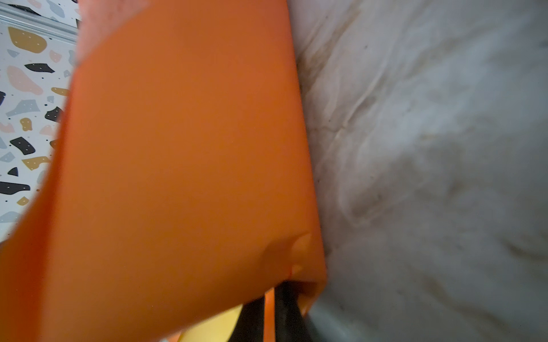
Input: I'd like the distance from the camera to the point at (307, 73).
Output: That's 0.087 metres.
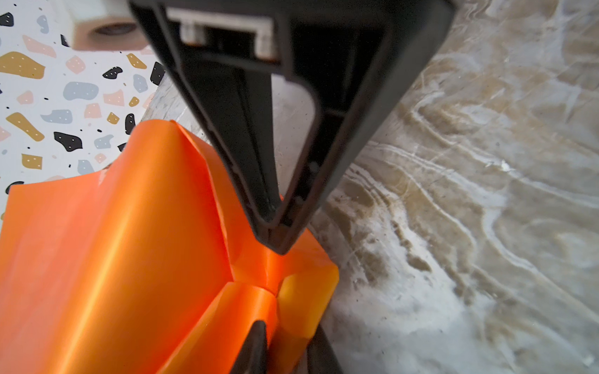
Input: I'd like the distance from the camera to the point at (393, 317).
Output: That's 0.096 metres.
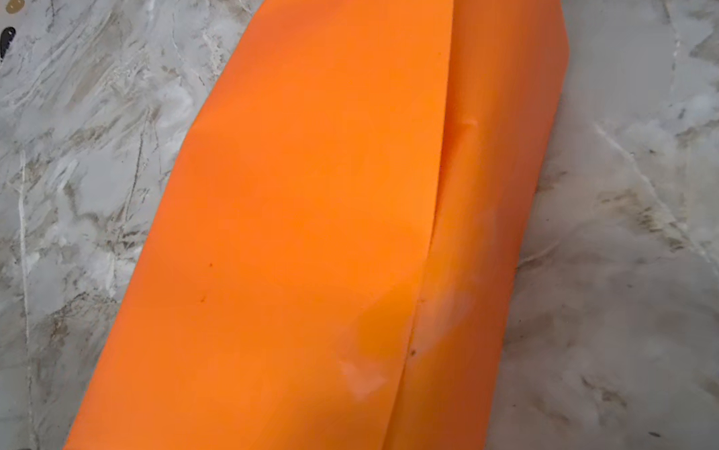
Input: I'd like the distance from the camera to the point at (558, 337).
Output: That's 0.173 metres.
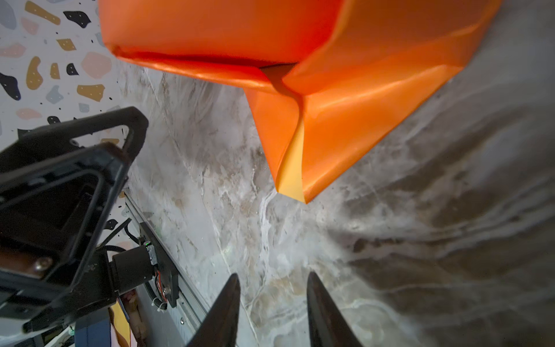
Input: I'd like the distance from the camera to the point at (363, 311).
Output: That's 0.102 metres.
